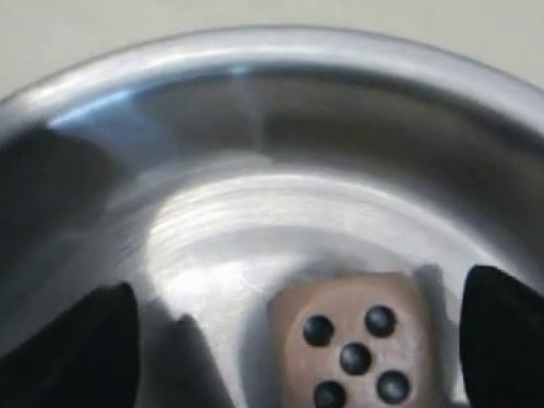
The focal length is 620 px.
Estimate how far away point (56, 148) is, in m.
0.115
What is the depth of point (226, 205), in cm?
14.6
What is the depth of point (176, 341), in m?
0.141
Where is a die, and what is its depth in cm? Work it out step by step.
Location: (355, 345)
Opposite edges: (278, 371), (436, 348)
Size in pixels = √((436 − 278)² + (371 − 348)²) = 160 px
Actual size ≈ 2.9 cm
Depth = focal length × actual size ÷ size in pixels = 620 × 2.9 ÷ 160 = 11.2 cm
